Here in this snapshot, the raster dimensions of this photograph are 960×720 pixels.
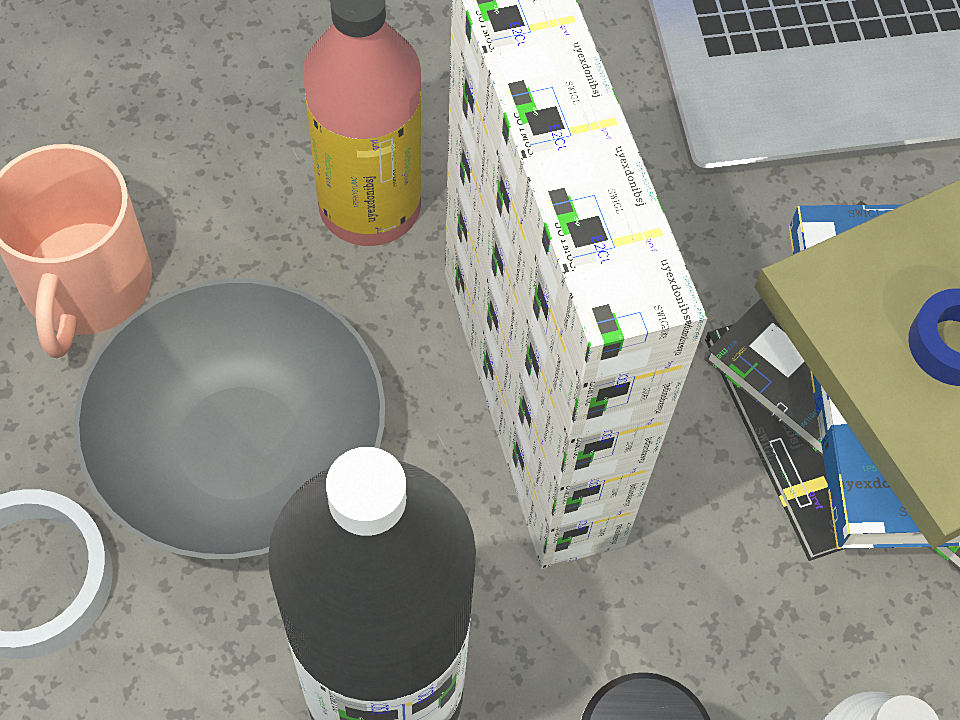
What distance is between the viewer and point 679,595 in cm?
86.2

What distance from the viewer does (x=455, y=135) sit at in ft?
2.612

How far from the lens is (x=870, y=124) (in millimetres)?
1006

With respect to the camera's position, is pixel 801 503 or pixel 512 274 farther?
pixel 801 503

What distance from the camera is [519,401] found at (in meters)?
0.802

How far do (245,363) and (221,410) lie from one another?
34mm

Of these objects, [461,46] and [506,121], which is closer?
[506,121]

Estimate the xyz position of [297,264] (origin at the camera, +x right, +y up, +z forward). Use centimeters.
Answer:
(-11.9, 6.2, 95.4)

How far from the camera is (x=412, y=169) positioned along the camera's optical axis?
2.994 ft

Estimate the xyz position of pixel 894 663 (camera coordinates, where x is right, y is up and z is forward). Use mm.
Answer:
(239, -175, 848)

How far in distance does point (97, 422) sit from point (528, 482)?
256mm

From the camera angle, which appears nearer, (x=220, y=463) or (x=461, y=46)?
(x=461, y=46)

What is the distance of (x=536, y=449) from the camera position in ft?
2.582

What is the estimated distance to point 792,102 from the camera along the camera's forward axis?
3.322ft

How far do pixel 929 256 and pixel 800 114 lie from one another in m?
0.170

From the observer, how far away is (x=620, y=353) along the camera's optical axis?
626 mm

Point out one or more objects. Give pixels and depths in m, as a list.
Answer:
- bowl (222, 412): 0.900 m
- box (561, 272): 0.630 m

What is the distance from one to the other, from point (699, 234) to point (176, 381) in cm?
35.4
